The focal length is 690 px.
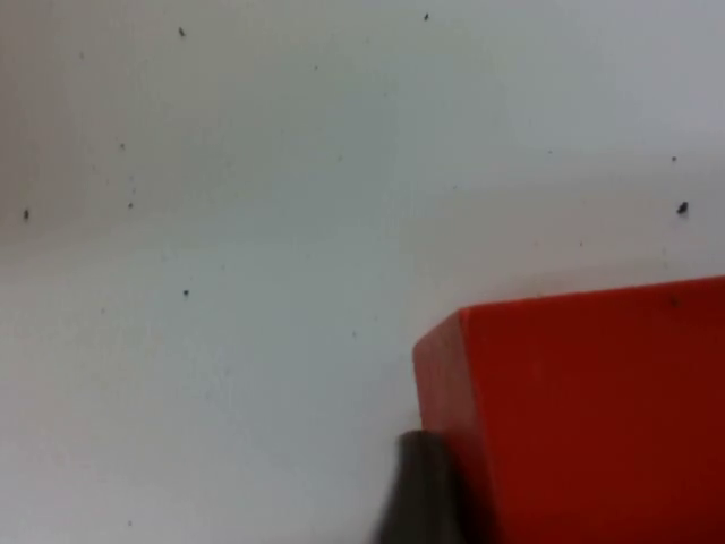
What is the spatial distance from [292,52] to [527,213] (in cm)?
5.7

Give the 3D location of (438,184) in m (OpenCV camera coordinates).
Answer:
(0.016, -0.022, 0.139)

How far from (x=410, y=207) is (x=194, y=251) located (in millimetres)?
43

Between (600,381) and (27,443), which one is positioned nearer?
(600,381)

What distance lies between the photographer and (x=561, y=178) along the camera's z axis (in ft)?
0.465

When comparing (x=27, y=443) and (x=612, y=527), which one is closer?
(x=612, y=527)

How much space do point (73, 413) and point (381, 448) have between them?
5.6cm

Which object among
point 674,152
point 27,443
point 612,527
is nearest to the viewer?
point 612,527

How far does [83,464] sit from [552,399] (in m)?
0.083

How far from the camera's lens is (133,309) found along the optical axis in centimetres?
12.9

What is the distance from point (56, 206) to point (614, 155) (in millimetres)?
111

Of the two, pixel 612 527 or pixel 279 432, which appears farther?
pixel 279 432

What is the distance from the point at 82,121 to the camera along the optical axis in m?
0.134

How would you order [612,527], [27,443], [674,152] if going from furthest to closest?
[674,152] → [27,443] → [612,527]

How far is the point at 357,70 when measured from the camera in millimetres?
141

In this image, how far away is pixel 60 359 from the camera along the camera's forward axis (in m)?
0.126

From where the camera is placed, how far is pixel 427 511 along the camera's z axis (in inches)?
3.46

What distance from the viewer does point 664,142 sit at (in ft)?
0.476

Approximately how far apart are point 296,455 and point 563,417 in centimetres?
5.6

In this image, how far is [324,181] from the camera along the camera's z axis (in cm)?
13.7

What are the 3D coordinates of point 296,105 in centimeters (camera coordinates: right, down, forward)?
(-1.3, -3.7, 13.8)

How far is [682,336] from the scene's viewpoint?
90 millimetres

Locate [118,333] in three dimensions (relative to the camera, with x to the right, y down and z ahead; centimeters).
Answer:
(-4.5, 0.8, 12.8)
